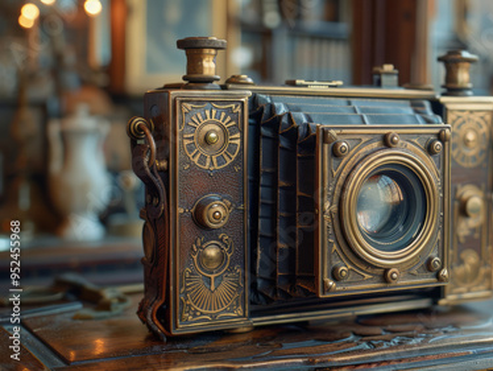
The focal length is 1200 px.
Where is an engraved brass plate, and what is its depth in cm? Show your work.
Pixel: (210, 217)
Opposite edges: (207, 328), (210, 98)
Size in pixels = √((210 - 207)² + (328 - 98)²) = 230 px
Actual size ≈ 11.6 cm
Distance = focal length · actual size / size in pixels = 1200 · 11.6 / 230 = 60.5 cm
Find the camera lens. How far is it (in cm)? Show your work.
Pixel: (390, 207)
Opposite edges: (386, 250), (394, 164)
Size in pixels = √((394 - 386)² + (250 - 164)²) = 86 px
Actual size ≈ 4.5 cm
Distance = focal length · actual size / size in pixels = 1200 · 4.5 / 86 = 62.8 cm
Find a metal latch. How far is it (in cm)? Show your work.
Pixel: (314, 83)
Opposite edges: (286, 82), (342, 83)
Size in pixels = √((342 - 286)² + (83 - 82)²) = 56 px
Actual size ≈ 3.0 cm
Distance = focal length · actual size / size in pixels = 1200 · 3.0 / 56 = 64.3 cm
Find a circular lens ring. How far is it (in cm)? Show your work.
Pixel: (352, 207)
Opposite edges: (381, 266), (397, 149)
Size in pixels = √((397 - 381)² + (266 - 149)²) = 118 px
Actual size ≈ 6.0 cm
Distance = focal length · actual size / size in pixels = 1200 · 6.0 / 118 = 61.0 cm
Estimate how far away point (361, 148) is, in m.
0.61
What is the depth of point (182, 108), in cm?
59.0
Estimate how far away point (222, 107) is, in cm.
60.2
